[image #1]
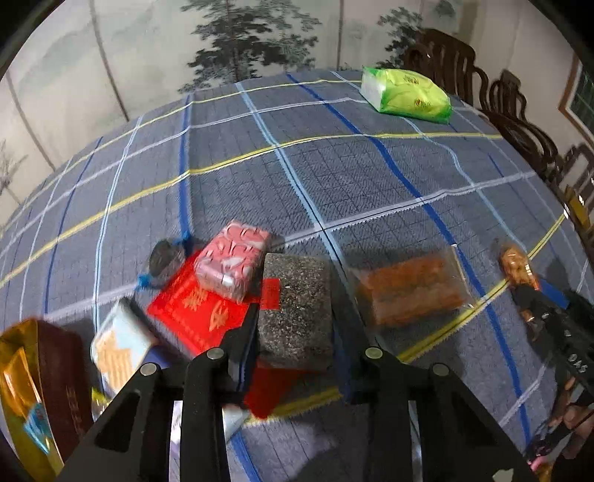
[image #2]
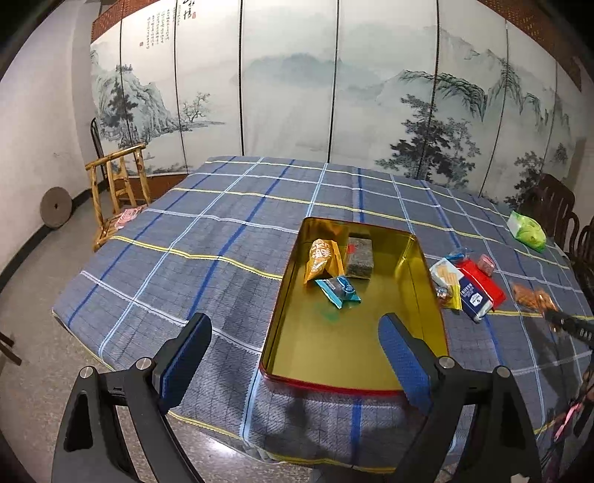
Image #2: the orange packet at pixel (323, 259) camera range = 11 in
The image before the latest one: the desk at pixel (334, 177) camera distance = 8 in
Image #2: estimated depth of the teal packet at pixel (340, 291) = 10 in
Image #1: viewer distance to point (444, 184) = 8 in
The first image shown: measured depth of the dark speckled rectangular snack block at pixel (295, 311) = 4 in
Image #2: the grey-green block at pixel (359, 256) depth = 12 in
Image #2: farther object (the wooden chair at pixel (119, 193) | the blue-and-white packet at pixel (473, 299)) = The wooden chair
